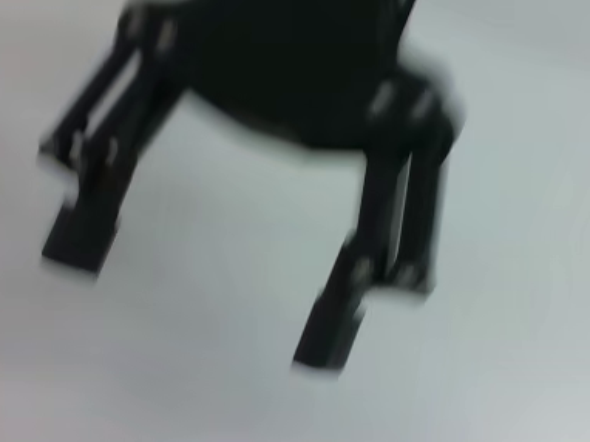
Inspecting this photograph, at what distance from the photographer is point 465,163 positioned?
0.424 meters

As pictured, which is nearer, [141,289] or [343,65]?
[343,65]

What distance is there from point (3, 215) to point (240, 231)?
8.7 centimetres

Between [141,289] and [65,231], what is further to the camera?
[141,289]

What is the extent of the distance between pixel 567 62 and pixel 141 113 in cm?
32.1

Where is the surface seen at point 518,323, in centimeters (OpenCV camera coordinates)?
(8.9, 4.1, 37.7)

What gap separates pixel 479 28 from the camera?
48.9 centimetres

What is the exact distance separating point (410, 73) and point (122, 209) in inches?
6.91

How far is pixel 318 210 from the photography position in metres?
0.383

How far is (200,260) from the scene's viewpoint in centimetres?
35.1

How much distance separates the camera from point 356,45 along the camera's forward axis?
204mm

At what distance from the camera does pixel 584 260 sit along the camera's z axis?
0.409m

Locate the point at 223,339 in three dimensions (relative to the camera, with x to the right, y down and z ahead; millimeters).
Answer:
(-25, 42, 333)

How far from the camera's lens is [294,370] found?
33.5 centimetres

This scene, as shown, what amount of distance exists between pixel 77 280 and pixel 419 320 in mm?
130

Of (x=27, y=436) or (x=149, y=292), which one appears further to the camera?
(x=149, y=292)

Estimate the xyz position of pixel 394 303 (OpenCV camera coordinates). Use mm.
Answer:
(39, 32, 365)

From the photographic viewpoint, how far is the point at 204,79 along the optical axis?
0.701 feet

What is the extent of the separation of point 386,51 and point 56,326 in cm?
16.8

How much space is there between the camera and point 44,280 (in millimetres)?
327

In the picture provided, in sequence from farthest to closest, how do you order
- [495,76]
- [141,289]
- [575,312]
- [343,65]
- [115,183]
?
1. [495,76]
2. [575,312]
3. [141,289]
4. [115,183]
5. [343,65]

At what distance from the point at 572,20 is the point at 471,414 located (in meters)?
0.264

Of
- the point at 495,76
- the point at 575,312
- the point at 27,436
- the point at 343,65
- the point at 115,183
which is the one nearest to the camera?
the point at 343,65
